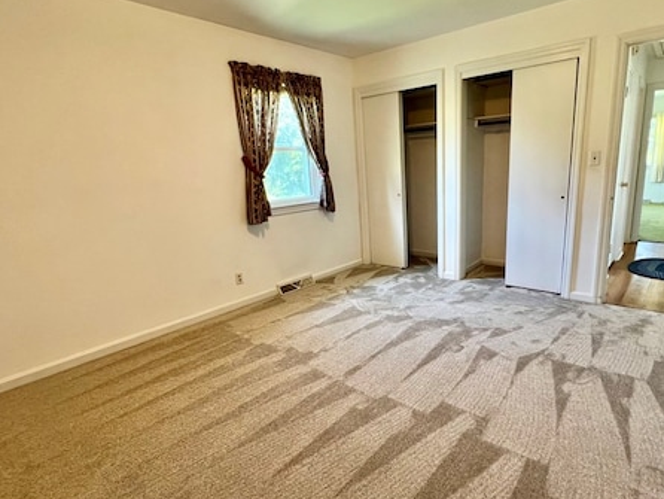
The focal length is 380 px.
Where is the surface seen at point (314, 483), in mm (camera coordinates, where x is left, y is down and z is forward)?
(58, 969, 1564)

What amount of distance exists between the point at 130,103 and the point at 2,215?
1.08 meters

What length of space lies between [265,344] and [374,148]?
105 inches

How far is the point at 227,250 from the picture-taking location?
3537 mm

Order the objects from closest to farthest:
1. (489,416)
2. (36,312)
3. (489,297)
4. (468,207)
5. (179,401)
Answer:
(489,416)
(179,401)
(36,312)
(489,297)
(468,207)

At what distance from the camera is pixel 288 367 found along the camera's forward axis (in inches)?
98.1

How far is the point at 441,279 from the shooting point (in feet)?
13.3

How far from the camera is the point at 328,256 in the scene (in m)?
4.41

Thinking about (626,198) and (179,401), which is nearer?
(179,401)

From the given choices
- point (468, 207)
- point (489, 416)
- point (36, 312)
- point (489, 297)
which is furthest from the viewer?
point (468, 207)

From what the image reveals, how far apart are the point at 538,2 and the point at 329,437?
346cm

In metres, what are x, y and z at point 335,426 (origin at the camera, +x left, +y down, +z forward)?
(-0.03, 0.89, 1.88)

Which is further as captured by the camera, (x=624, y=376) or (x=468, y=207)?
(x=468, y=207)

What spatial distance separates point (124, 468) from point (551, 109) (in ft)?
12.5

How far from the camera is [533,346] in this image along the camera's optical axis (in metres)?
2.45

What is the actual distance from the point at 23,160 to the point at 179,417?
1.85 m

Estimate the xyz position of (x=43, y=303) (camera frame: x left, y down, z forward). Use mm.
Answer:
(1853, 355, 2678)

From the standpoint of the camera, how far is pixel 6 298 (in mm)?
2554

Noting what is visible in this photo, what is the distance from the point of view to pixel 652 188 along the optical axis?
28.2 ft

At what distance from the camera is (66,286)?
2750mm

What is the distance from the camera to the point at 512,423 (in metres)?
1.76

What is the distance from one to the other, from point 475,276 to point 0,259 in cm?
395

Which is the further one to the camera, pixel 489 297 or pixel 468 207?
pixel 468 207
